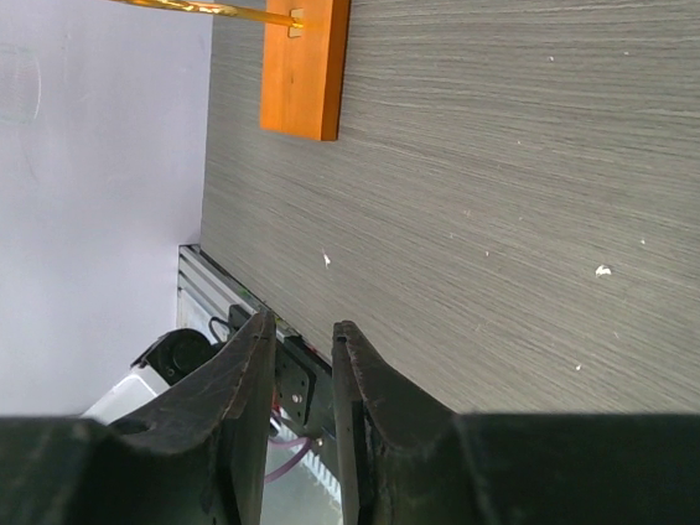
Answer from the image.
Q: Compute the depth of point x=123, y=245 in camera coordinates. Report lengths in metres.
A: 0.810
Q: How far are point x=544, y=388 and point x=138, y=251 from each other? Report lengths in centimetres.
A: 66.6
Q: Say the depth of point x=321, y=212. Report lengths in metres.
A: 0.541
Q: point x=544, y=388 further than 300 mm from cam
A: yes
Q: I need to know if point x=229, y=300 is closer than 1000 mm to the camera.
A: yes
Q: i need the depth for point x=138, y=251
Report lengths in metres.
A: 0.827
